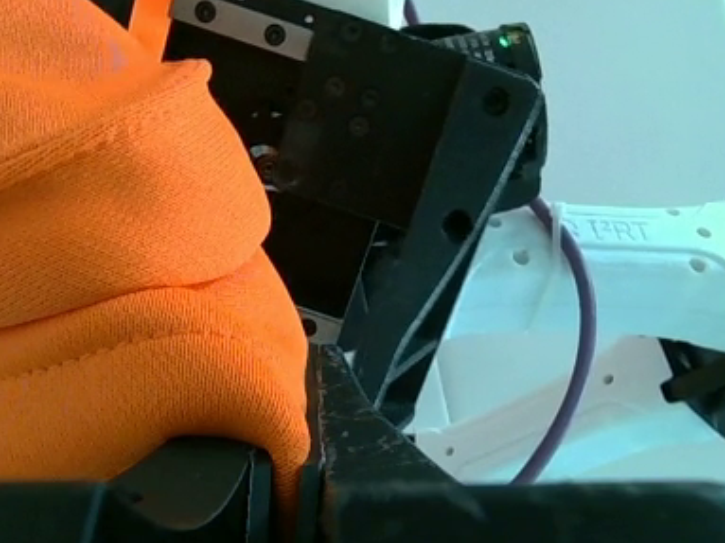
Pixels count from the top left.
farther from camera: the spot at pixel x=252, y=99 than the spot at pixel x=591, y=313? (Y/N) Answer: N
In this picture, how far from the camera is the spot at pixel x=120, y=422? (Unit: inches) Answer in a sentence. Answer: I'd estimate 3.8 in.
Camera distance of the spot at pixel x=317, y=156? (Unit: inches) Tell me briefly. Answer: Roughly 8.1 in from the viewpoint.
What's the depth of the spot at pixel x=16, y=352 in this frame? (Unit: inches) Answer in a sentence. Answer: The spot at pixel x=16, y=352 sits about 4.2 in away.
